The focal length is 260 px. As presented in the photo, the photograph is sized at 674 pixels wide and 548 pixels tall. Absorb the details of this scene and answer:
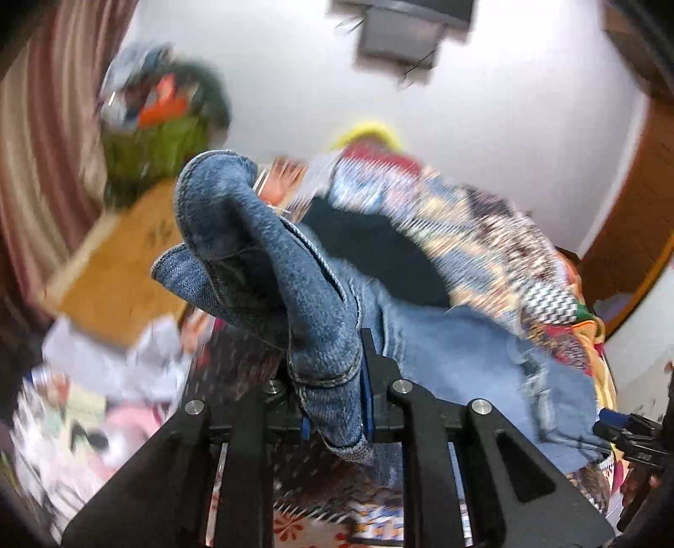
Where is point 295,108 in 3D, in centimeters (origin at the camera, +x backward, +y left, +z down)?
(-122.4, 23.6, -91.5)

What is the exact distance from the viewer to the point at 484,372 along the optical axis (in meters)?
0.24

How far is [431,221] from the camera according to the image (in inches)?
23.47

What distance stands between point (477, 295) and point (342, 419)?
1.240 feet

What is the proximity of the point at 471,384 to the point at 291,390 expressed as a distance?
0.755ft

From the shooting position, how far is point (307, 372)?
0.07 m

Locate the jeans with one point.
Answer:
(270, 270)

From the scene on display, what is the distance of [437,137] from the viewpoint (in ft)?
4.18

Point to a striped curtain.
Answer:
(38, 139)

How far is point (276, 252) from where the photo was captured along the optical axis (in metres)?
0.07

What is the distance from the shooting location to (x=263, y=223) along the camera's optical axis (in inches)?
2.74

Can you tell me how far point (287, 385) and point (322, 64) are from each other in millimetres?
1489

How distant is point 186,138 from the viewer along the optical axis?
1072 millimetres

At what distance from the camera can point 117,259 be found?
41.4 cm

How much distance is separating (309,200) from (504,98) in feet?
4.60

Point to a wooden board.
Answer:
(114,261)

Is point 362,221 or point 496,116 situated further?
point 496,116

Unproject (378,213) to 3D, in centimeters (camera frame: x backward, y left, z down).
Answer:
(-56.3, -8.8, -13.2)

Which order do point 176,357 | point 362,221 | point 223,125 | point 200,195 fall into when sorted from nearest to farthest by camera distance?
point 200,195
point 176,357
point 362,221
point 223,125

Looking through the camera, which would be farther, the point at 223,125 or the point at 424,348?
the point at 223,125
